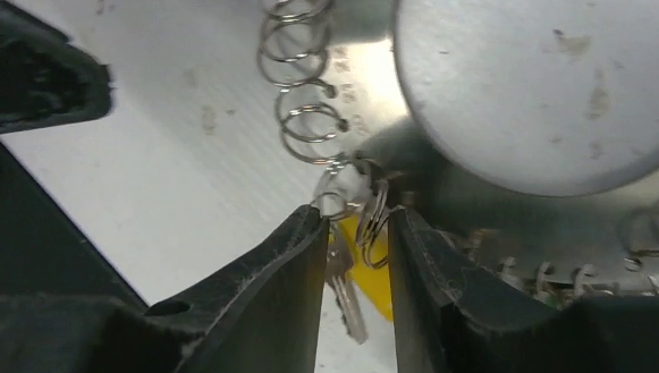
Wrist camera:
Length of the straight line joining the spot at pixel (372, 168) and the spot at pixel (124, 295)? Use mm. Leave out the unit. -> 162
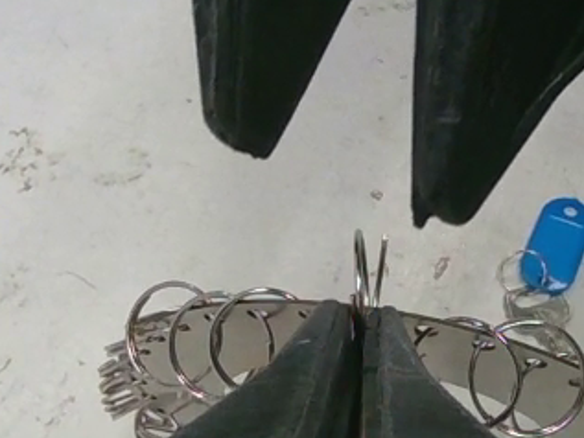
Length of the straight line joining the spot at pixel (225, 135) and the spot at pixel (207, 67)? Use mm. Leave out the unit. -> 12
